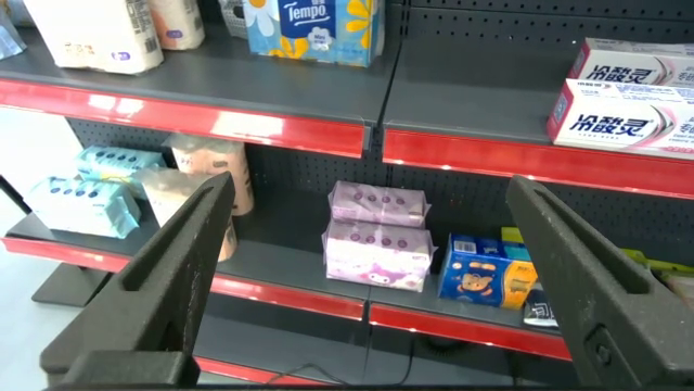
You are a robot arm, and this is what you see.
The camera depth at the surface at <486, 99> is 44.8 centimetres.
From the look of it, the surface at <524, 303> is 64.2 centimetres from the camera.
Between the surface at <668, 172> and the surface at <439, 343>, the lens is nearest to the surface at <668, 172>.
